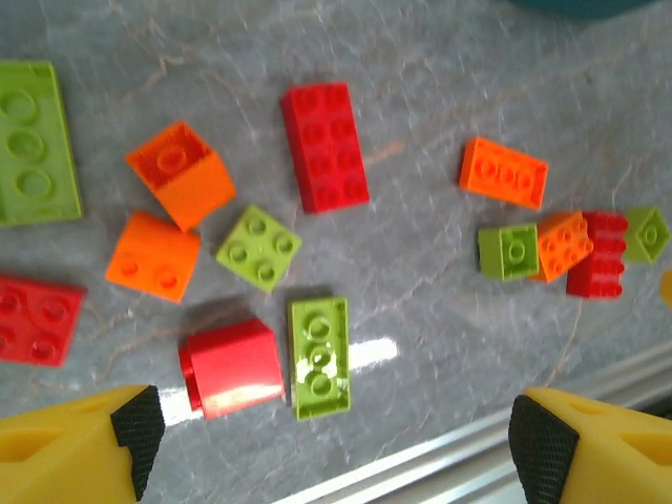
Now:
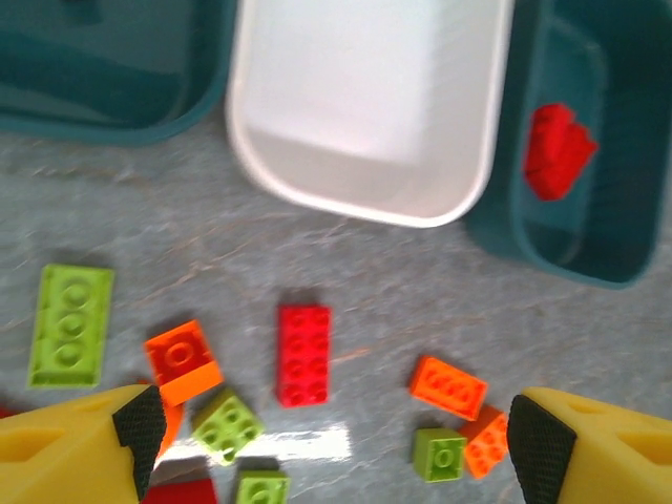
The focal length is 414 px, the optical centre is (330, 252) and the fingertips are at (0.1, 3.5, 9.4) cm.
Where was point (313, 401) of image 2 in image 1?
[351, 201]
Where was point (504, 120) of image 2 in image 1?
out of view
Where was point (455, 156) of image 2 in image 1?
out of view
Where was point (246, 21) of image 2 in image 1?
out of view
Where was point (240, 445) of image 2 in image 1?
[278, 264]
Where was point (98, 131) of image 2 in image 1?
out of view
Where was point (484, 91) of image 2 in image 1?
out of view
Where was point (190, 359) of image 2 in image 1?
[187, 161]
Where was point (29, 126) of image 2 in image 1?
out of view
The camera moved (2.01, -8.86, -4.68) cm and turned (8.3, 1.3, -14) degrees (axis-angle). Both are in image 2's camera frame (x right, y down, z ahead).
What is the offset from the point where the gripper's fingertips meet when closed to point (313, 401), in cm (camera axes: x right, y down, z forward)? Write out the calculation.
Same point in image 1: (351, 201)
Lens distortion: small
Without the rotation = (351, 201) rotated by (-8.3, -1.3, 14) degrees = (346, 266)
Disparity in y = 266 - 401 = -135 px
Pixels from centre = 266 - 252 = 14 px
Depth = (focal length * move down - pixels from centre * move ahead) / disparity = (414 * (-8.86) - 14 * (-4.68)) / (-135) = (-3668.04 - (-65.52)) / (-135) = -3602.52 / (-135) = 26.7 cm
Right of the camera = (x - centre x) * depth / focal length = (313 - 330) * 26.7 / 414 = -1.1 cm
Down from the camera = (y - centre y) * depth / focal length = (401 - 252) * 26.7 / 414 = 9.6 cm
Offset = (right, down, depth) - fingertips = (-1.1, 9.6, 26.7) - (0.1, 3.5, 9.4) = (-1.2, 6.1, 17.3) cm
If I closed now, would that point be between the fingertips? no
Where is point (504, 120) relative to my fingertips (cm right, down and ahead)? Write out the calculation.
Same point in image 1: out of view, so can't triangulate
Estimated depth ~ 28.3 cm
Right of the camera ~ 12.0 cm
Down from the camera ~ -9.2 cm
Offset = (right, down, depth) - fingertips = (12.0, -9.2, 28.3) - (0.1, 3.5, 9.4) = (11.9, -12.7, 18.9) cm
If I closed now, would that point be between the fingertips? no
